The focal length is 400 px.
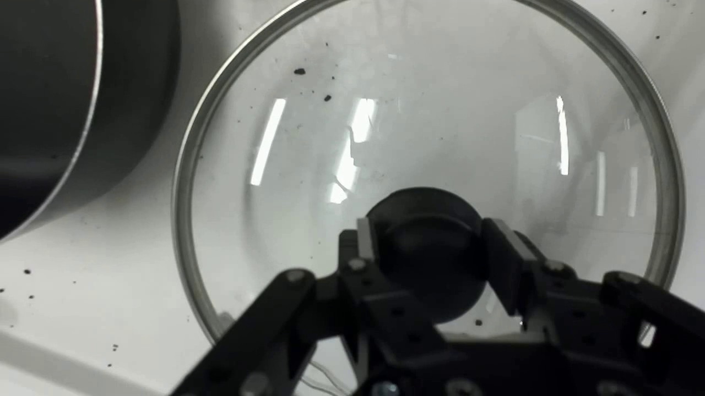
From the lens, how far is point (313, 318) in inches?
4.47

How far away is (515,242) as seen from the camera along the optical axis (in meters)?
0.145

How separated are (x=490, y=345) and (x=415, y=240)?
6.2cm

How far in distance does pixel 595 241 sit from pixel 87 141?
0.305 m

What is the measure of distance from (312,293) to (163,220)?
223 mm

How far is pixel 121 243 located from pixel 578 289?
0.302 metres

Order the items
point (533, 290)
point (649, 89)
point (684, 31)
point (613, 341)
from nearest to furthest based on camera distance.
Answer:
point (613, 341)
point (533, 290)
point (649, 89)
point (684, 31)

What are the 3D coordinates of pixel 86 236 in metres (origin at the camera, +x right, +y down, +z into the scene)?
(-0.199, 0.028, 0.302)

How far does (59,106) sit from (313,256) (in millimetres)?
203

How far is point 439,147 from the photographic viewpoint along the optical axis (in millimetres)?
269

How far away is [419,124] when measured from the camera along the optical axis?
0.266 meters

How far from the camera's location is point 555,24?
0.805 feet

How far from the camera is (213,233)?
11.59 inches

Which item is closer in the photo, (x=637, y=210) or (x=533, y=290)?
(x=533, y=290)

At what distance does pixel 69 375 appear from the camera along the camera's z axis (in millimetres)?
334

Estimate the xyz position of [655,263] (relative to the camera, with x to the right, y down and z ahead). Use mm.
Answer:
(156, 33, 209)

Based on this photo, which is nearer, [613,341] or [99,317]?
[613,341]

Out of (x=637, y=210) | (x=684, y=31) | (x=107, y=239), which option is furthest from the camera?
(x=107, y=239)

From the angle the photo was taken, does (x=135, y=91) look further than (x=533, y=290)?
Yes

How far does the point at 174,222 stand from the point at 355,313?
14.3cm

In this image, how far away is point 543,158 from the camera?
26.7 cm

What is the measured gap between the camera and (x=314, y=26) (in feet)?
0.829

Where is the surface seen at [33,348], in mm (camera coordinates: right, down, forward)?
(-261, 122, 330)
